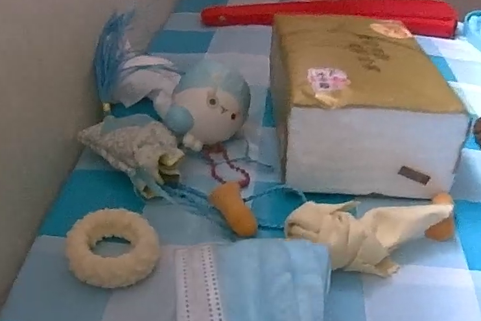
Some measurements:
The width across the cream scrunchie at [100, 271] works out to 4.3 cm.
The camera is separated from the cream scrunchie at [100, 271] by 20.7 cm.
